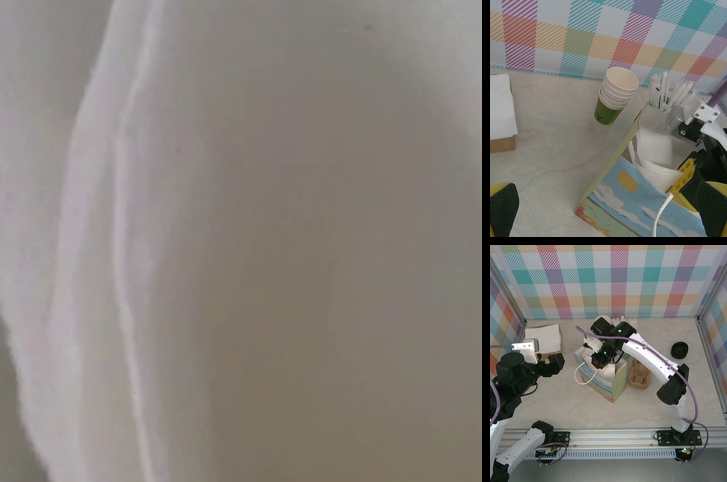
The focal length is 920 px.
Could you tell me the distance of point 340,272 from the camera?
0.124m

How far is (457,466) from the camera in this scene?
126 mm

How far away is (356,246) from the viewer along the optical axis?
0.124m

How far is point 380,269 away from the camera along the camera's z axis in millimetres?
125

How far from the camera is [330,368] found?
124 mm

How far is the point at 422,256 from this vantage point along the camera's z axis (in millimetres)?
126

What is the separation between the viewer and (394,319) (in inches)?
4.96

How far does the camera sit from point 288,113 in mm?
118

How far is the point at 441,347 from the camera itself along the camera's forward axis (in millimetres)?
127
